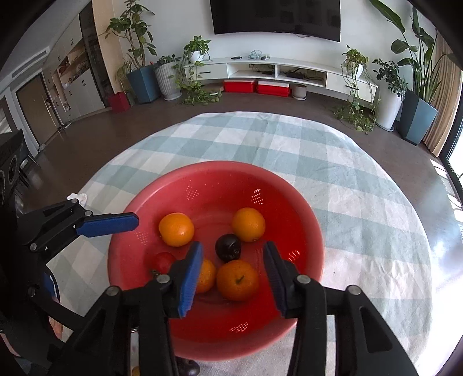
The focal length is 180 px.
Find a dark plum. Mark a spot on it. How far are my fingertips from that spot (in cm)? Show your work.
Where the fingertips would meet: pixel (233, 249), depth ≈ 12.9 cm
Dark plum: pixel (228, 247), depth ≈ 17.0 cm
Forward = object depth - fingertip depth = 17.0 - 12.9 = 4.1 cm
Right of the fingertips ≈ -0.5 cm
Down from the fingertips ≈ 0.9 cm
Straight-line distance = √(forward² + right² + down²) = √(4.1² + (-0.5)² + 0.9²) = 4.2 cm
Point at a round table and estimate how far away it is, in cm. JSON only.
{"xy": [362, 202], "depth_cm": 21.3}
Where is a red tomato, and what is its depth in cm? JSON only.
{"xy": [163, 262], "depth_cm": 16.0}
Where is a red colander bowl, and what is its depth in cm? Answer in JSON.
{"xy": [287, 187], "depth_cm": 17.2}
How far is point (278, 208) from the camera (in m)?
0.180
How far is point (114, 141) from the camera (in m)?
1.497
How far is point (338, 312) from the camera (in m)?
0.061
